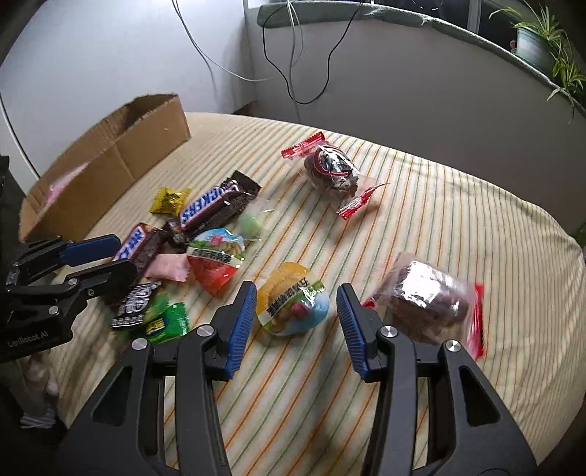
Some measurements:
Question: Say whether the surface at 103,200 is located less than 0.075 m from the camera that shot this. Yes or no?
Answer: no

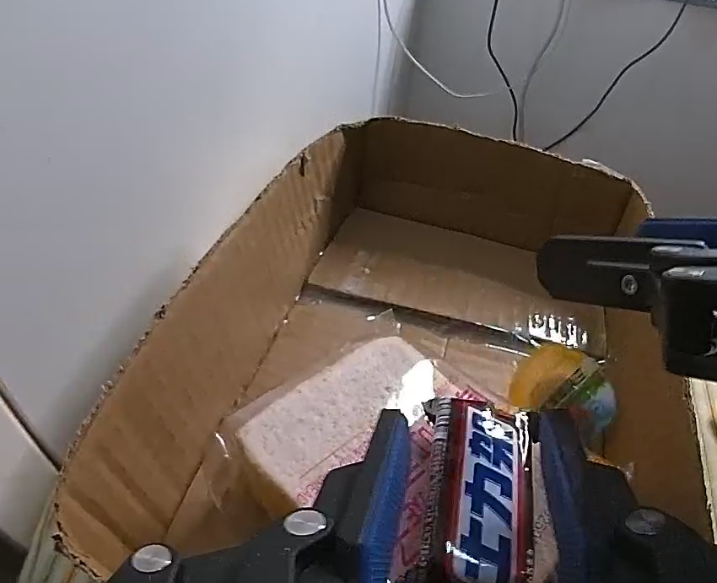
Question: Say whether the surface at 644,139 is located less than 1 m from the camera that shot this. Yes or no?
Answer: yes

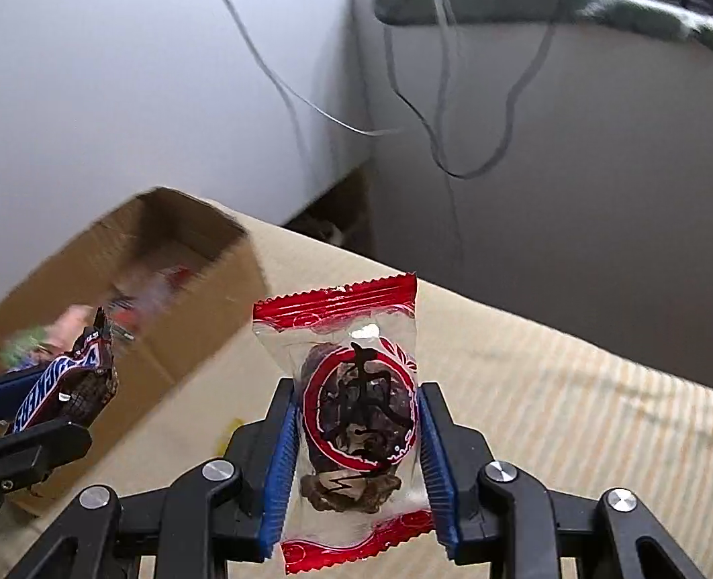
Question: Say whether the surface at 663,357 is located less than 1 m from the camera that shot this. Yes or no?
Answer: yes

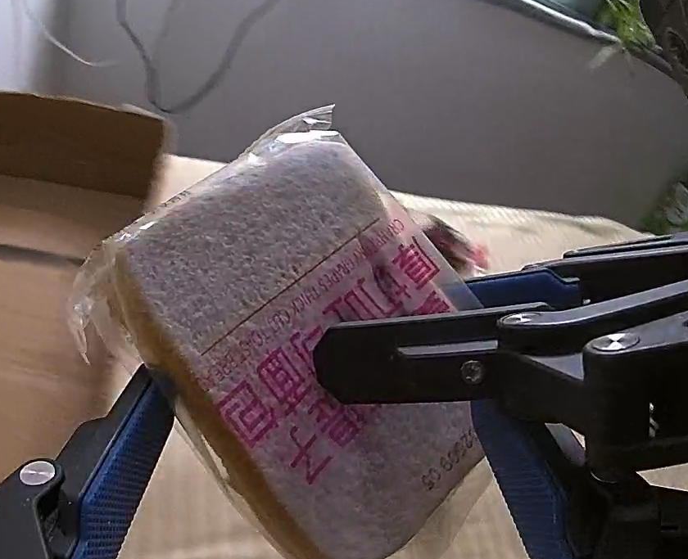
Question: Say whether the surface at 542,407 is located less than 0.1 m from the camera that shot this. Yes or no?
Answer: yes

